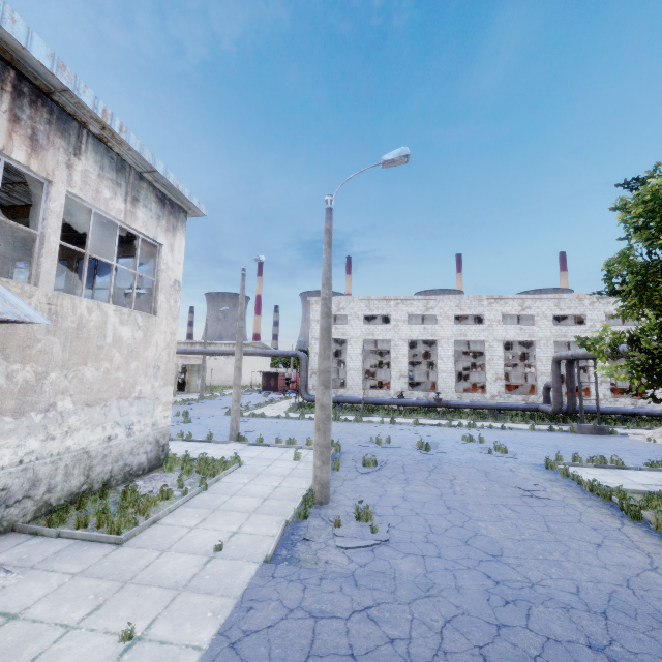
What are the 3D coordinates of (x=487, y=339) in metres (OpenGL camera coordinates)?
(15.25, -0.86, -32.22)

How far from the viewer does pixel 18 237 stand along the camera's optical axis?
1423 cm

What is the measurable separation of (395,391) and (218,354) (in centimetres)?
1765

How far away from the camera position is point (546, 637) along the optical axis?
4.64 m

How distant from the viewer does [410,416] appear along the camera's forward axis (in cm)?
2686

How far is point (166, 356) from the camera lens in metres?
12.2

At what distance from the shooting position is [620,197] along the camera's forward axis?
10180 mm

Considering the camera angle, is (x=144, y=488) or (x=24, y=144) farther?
(x=144, y=488)

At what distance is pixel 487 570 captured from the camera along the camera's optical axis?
620 cm

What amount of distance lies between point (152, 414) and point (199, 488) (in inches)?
139

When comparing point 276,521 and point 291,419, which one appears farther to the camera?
point 291,419

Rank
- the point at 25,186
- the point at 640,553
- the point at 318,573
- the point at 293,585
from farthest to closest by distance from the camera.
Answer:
1. the point at 25,186
2. the point at 640,553
3. the point at 318,573
4. the point at 293,585

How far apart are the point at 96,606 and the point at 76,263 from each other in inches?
522

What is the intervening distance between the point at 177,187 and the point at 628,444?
25559 mm

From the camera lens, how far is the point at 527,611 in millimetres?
5145

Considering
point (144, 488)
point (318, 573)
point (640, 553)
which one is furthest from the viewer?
point (144, 488)

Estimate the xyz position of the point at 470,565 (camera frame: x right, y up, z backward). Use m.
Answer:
(2.67, -4.50, -6.36)

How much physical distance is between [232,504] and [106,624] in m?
4.29

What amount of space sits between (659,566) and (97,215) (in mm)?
16344

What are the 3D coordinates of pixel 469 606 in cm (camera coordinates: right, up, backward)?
(218, -435, -523)

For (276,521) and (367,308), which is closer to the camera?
(276,521)

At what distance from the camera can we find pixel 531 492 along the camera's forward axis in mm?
10242

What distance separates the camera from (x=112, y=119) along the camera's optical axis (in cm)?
898
